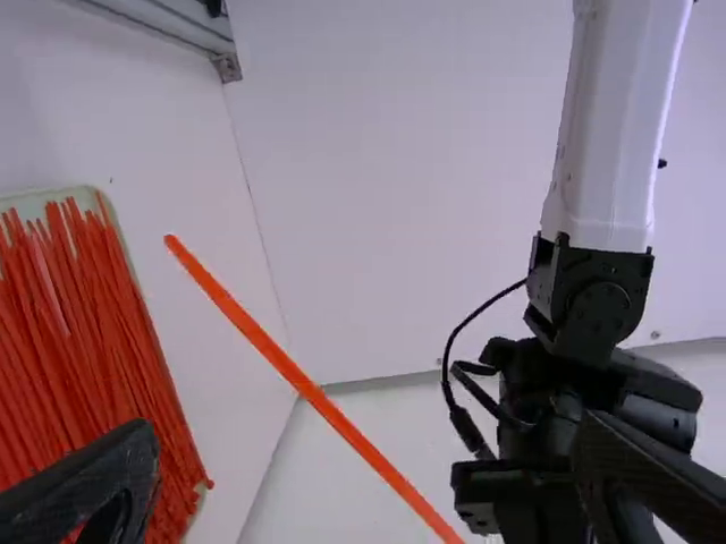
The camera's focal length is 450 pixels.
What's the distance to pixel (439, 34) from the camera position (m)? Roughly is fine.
Roughly 0.72 meters
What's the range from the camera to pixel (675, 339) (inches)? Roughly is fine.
Roughly 34 inches
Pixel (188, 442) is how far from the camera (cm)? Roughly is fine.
Roughly 50 centimeters
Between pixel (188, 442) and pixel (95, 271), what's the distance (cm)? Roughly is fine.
Roughly 22 centimeters
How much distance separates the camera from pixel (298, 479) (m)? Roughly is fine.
Roughly 0.73 meters
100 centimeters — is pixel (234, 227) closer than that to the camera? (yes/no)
Yes
